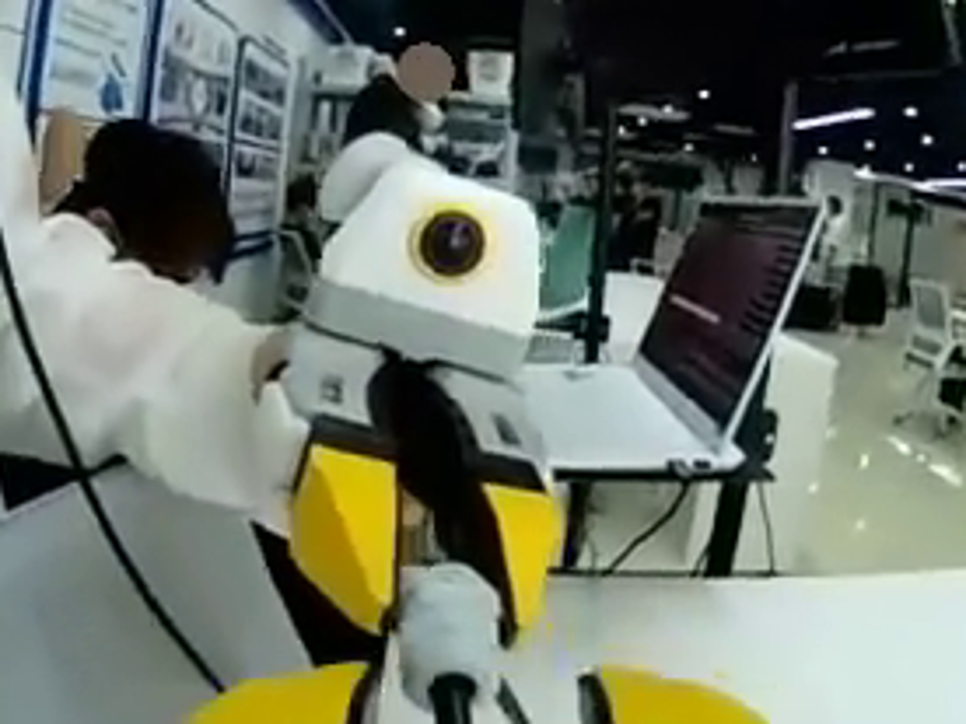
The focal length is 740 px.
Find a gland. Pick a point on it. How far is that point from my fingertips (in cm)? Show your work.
Where the fingertips would meet: at (511, 683), depth ≈ 12.5 cm
Gland: at (446, 631), depth ≈ 12.5 cm
Forward = object depth − fingertip depth = 12.5 − 12.5 = 0.0 cm
Right of the fingertips ≈ -1.2 cm
Down from the fingertips ≈ -1.1 cm
Straight-line distance = √(forward² + right² + down²) = √(0.0² + (-1.2)² + (-1.1)²) = 1.6 cm
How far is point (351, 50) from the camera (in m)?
4.110
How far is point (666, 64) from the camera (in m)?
0.759
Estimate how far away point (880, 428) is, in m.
3.803
